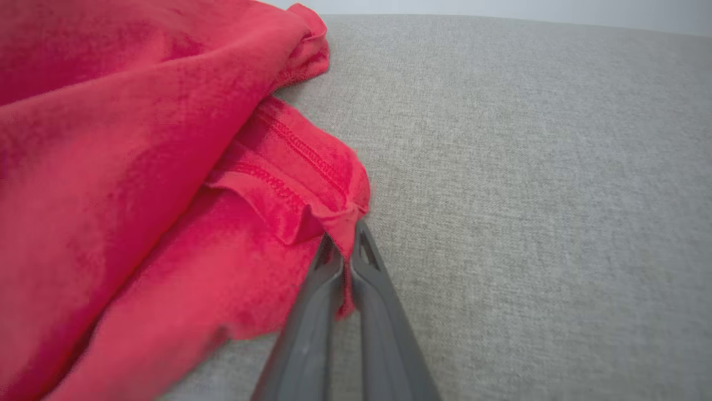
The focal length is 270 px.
Euclidean the shirt seen at column 138, row 166–the grey cushion seen at column 528, row 194: 15.3 cm
the shirt seen at column 138, row 166 depth: 9.5 cm
camera range to the grey cushion seen at column 528, row 194: 11.6 cm
pixel column 65, row 117 distance to camera: 8.7 cm
depth to pixel column 539, row 120: 14.1 cm
lens-to-pixel column 154, row 67 distance: 10.2 cm
true distance pixel column 65, row 117 to pixel column 171, row 330: 8.1 cm
